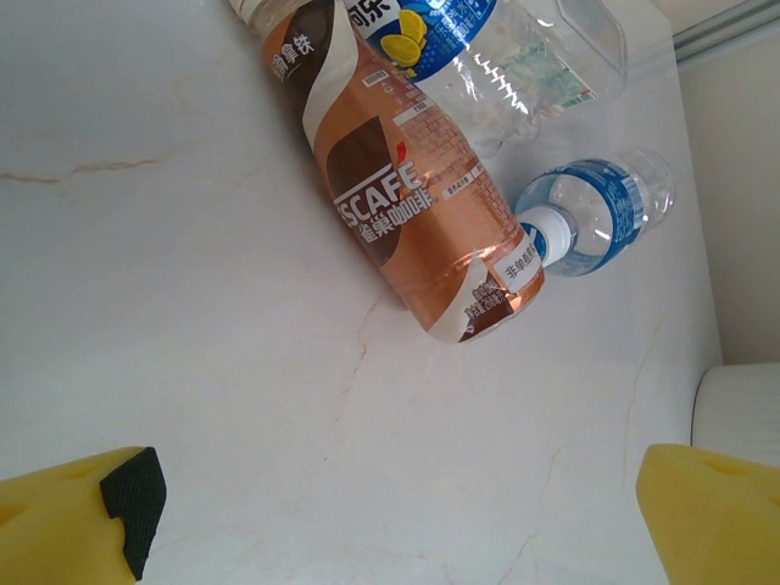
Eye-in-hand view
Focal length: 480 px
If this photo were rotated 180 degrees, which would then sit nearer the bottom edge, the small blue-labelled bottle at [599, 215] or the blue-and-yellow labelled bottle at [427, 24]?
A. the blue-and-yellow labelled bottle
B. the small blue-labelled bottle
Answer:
A
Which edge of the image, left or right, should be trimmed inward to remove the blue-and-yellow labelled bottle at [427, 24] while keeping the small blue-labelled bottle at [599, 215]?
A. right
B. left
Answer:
B
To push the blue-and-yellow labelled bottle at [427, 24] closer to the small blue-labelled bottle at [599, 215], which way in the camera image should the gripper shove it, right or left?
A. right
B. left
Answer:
A
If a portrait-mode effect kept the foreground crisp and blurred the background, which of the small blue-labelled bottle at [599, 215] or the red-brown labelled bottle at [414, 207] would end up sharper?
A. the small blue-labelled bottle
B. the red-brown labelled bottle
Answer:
B
